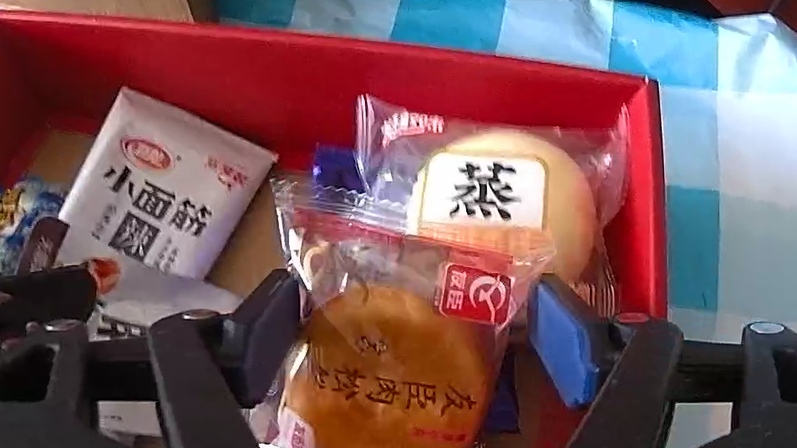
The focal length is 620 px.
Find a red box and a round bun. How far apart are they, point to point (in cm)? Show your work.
Red box: pixel (22, 75), depth ≈ 25.0 cm
Round bun: pixel (389, 380), depth ≈ 12.3 cm
Gap across the image ≈ 19.5 cm
Depth gap = 25.0 - 12.3 = 12.7 cm
Straight-line distance = √(gap across the image² + depth gap²) = √(19.5² + 12.7²) = 23.3 cm
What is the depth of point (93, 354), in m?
0.080
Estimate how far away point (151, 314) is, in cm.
18.1
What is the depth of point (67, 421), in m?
0.058
